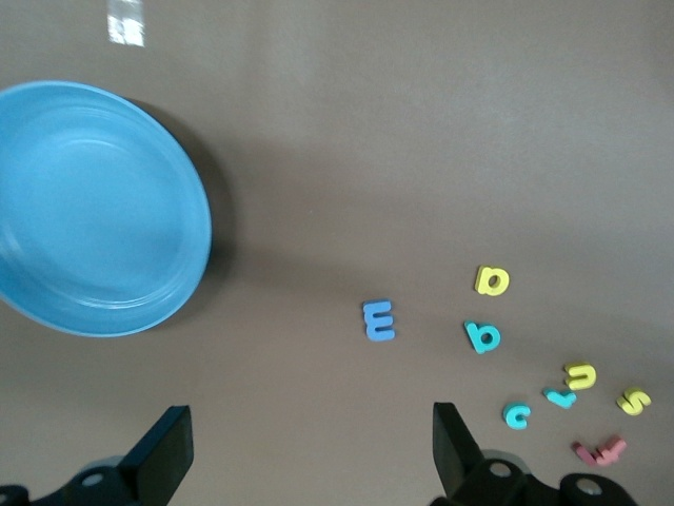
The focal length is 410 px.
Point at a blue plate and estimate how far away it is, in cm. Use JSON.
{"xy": [106, 218], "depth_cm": 33.1}
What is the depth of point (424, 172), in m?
0.323
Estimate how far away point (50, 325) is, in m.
0.334
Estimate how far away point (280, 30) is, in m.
0.293
